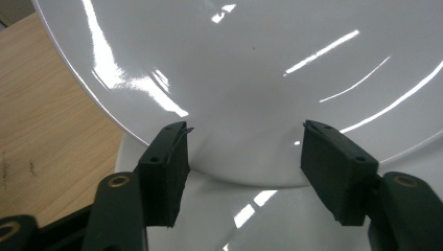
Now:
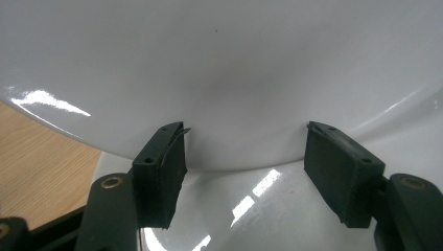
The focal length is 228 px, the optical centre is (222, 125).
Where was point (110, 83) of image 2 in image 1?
[146, 50]
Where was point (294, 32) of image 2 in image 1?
[306, 14]
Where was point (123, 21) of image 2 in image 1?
out of view
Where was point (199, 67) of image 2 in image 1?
[223, 41]
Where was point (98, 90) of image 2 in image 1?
[136, 56]
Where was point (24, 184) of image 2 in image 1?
[55, 147]
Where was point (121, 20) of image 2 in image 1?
out of view
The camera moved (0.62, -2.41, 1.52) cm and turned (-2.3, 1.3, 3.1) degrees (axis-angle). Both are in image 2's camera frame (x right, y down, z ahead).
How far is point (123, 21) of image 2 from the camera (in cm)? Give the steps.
In image 1: out of view, so can't triangulate
Depth by eye ~ 8.6 cm
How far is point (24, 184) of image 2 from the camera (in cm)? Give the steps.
In image 1: (55, 147)
Lens distortion: small
Corrected for the turn = (55, 147) rotated by (2.3, -1.3, -3.1) degrees = (49, 147)
Disparity in y = 147 - 184 = -37 px
Pixels from centre = 147 - 125 = 22 px
Depth = (focal length * move down - pixels from centre * move ahead) / disparity = (228 * (-2.41) - 22 * 1.52) / (-37) = (-549.48 - 33.44) / (-37) = -582.92 / (-37) = 15.8 cm
